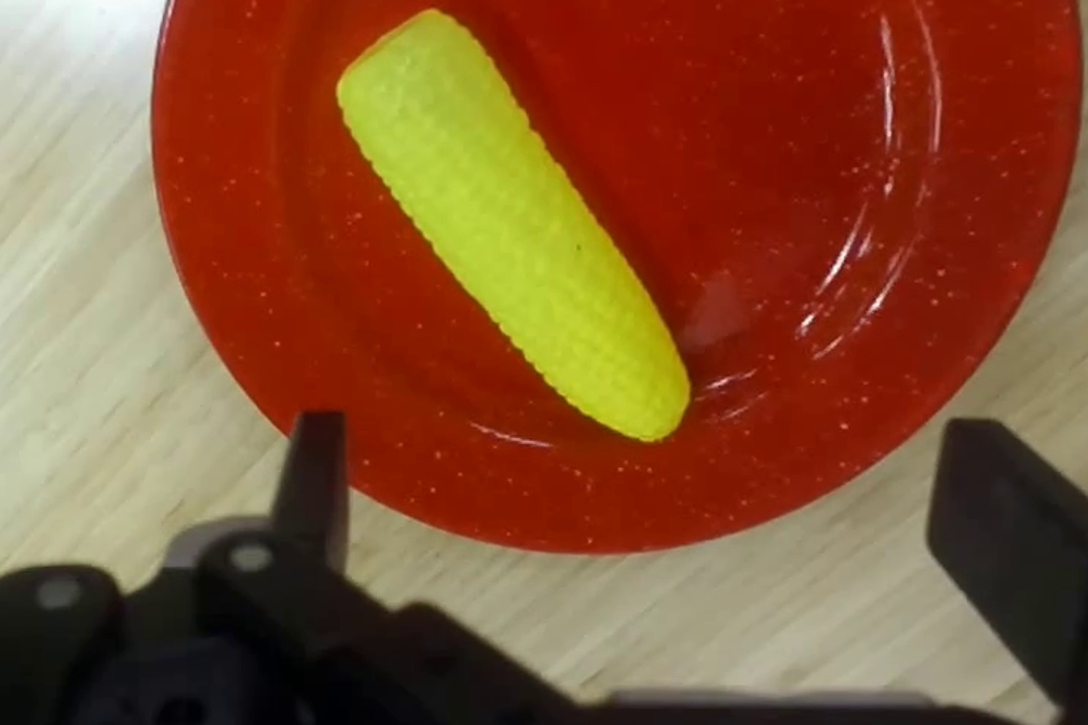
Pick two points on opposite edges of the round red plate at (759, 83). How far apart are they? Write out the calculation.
Physical size: about 25.7 cm
Edges: (155, 169), (1071, 169)
Apparent size = 1071 - 155 = 916 px
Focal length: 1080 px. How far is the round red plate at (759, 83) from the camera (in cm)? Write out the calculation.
Depth = focal length * physical size / apparent size = 1080 * 25.7 / 916 = 30.3 cm
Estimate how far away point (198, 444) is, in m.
0.376
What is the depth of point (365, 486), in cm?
35.2
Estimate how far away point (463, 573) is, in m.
0.394
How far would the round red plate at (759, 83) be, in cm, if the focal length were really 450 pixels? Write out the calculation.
Depth = focal length * physical size / apparent size = 450 * 25.7 / 916 = 12.6 cm
